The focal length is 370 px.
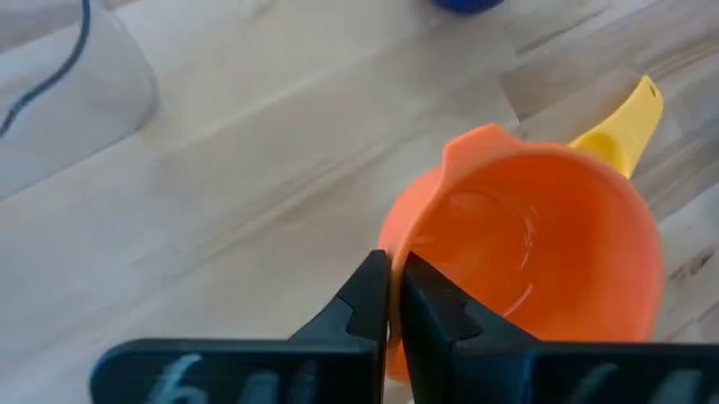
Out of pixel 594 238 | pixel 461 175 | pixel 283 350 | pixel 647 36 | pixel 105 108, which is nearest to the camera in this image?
pixel 283 350

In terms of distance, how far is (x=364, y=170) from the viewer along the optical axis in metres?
0.246

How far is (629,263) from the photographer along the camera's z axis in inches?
4.66

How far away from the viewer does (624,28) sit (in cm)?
29.1

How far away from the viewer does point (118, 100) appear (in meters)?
0.212

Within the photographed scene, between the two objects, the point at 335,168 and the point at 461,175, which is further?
the point at 335,168

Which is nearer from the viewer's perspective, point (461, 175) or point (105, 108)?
point (461, 175)

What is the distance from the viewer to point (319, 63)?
0.238 m

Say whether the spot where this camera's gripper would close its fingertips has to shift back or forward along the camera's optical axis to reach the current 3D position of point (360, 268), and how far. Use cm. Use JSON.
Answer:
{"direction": "back", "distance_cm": 1.9}

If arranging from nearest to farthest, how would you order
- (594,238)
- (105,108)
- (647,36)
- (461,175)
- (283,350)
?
(283,350), (461,175), (594,238), (105,108), (647,36)

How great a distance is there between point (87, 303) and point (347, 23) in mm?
237

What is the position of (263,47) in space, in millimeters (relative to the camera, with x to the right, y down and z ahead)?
(-62, -100, 230)

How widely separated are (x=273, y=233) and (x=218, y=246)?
3.4 centimetres

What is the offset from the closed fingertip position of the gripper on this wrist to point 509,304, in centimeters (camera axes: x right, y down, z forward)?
(4.7, 1.9, 3.0)

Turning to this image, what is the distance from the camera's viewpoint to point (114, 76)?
211 mm

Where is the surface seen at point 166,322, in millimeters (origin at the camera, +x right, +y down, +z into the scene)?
(-119, 72, 221)

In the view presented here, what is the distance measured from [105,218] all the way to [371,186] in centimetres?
16.3

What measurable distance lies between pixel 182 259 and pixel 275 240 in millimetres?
57

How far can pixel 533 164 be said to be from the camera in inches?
4.61

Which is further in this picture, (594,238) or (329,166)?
(329,166)

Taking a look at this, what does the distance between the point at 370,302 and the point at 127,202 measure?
202 millimetres

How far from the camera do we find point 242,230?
229mm

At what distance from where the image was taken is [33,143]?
0.203 metres

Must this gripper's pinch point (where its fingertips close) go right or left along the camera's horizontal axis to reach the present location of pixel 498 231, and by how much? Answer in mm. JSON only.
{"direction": "right", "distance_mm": 42}

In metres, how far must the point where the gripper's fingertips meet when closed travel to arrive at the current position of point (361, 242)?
0.138

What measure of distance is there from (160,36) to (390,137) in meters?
0.155

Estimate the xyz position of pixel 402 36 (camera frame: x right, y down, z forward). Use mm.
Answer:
(28, -116, 250)
